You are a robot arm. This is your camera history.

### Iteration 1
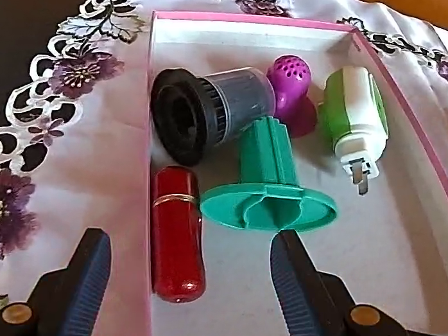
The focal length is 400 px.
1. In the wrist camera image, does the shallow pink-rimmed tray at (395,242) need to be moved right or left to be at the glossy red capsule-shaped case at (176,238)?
left

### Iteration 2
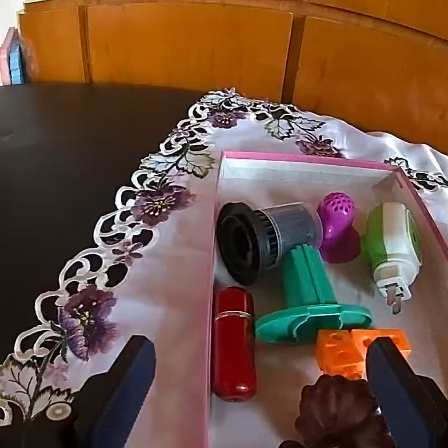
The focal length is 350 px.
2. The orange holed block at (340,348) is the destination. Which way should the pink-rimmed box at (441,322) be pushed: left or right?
left
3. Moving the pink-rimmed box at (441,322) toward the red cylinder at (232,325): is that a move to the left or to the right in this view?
left
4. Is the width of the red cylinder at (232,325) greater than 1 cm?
Yes.

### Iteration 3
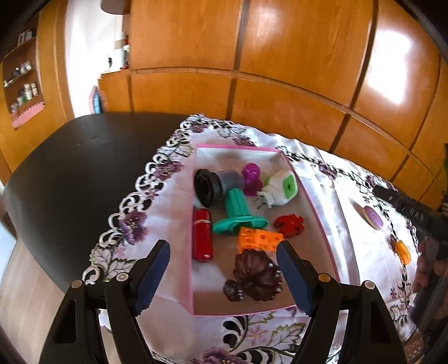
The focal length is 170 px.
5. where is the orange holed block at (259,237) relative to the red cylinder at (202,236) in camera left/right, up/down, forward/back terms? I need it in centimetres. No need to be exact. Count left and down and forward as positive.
[-7, 0, 0]
